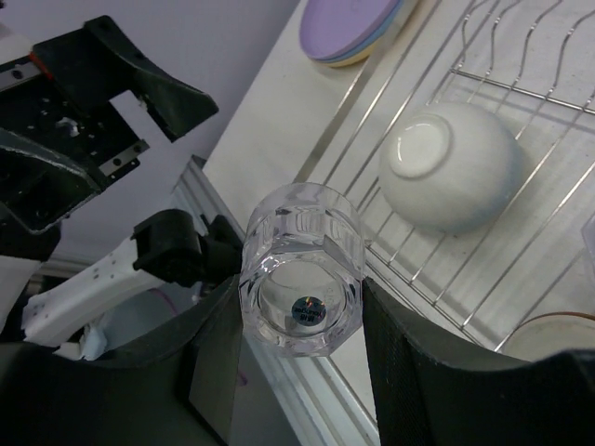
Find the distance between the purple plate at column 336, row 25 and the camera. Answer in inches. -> 20.1 inches.
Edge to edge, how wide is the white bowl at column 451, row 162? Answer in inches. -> 4.3 inches.
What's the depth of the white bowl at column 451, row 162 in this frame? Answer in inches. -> 10.8 inches.
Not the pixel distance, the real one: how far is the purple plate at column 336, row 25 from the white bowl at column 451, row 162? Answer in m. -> 0.340 meters.
